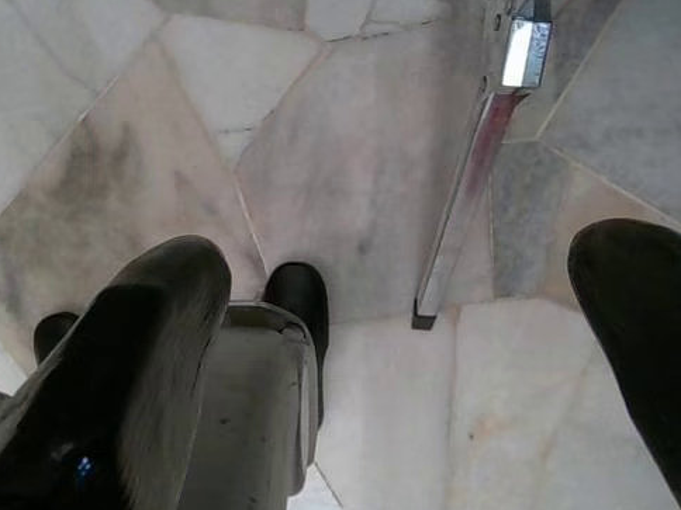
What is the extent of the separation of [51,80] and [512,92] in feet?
1.81

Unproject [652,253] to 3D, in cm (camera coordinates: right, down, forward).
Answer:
(4.6, 0.0, 8.6)

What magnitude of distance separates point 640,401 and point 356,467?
0.60 meters

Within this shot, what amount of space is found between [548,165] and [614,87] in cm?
11.1

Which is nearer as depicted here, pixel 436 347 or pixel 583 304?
pixel 583 304

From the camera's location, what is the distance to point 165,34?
2.079 feet

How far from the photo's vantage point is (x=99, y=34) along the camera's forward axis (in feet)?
2.09

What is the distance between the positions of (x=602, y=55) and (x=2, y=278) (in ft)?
2.39

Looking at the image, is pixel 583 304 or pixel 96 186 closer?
pixel 583 304

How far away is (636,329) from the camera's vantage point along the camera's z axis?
0.276 ft

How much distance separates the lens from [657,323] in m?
0.08

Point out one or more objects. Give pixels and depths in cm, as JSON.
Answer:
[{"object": "marble floor", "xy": [71, 106], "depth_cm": 64.0}]

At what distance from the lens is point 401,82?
0.63 m

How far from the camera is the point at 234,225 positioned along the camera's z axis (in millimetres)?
640

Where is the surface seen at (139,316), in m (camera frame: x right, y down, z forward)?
(-0.024, 0.007, 0.068)

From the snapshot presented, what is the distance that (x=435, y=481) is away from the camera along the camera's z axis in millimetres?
649

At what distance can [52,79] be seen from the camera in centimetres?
63.9
